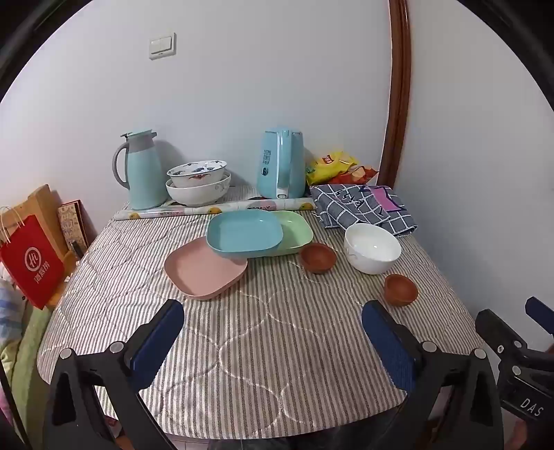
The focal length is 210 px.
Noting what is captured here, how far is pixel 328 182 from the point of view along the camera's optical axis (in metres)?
0.642

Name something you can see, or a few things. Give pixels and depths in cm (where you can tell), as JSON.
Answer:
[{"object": "green plate", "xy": [294, 230], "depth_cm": 49.7}, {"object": "pink plate", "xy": [204, 273], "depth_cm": 38.0}, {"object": "blue plate", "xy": [244, 234], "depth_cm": 42.6}, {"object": "blue electric kettle", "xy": [280, 163], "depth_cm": 49.0}, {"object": "red paper bag", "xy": [31, 263]}, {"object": "pale blue thermos jug", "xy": [144, 170], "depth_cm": 50.7}]

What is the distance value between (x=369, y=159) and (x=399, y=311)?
61.6 centimetres

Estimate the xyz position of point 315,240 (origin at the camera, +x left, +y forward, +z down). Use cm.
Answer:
(-9.4, 47.7, -0.1)

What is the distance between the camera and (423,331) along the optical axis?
0.927 feet

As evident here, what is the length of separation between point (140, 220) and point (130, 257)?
161mm

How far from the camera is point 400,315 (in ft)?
1.031

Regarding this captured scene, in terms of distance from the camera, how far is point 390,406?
193 mm

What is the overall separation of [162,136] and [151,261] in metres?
0.437

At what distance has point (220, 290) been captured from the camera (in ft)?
1.078

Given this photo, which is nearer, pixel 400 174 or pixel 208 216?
pixel 208 216

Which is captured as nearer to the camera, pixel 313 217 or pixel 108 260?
pixel 108 260

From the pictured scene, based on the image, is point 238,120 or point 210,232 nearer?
point 210,232

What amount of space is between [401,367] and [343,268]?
1.177 ft

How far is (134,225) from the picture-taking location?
1.643ft

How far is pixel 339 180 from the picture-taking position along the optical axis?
2.011 feet

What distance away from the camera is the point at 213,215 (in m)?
0.547

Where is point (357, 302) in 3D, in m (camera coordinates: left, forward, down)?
(-0.146, 0.342, 0.108)
